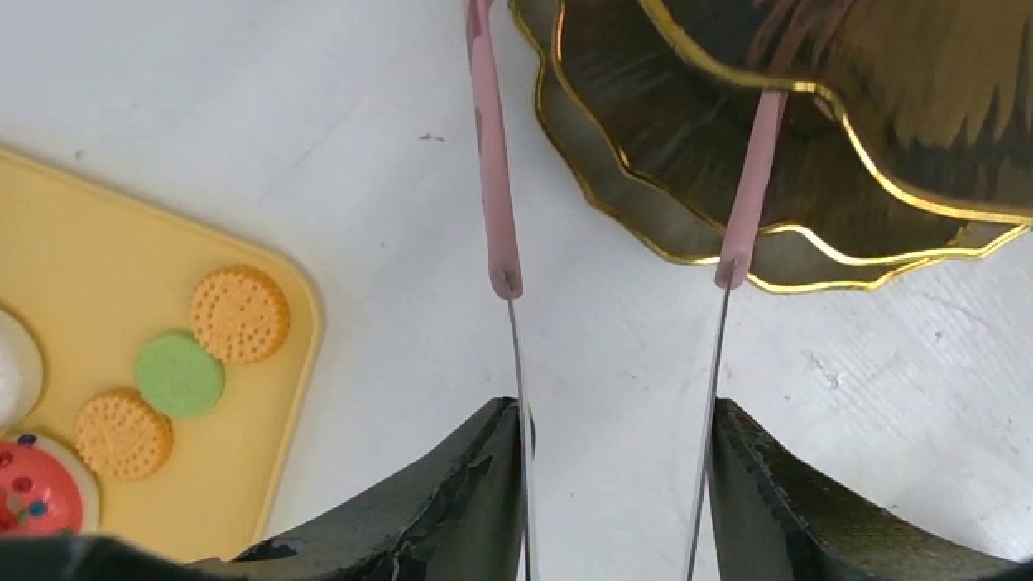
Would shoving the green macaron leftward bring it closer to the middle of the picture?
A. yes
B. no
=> B.
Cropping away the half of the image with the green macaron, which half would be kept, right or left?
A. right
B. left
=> A.
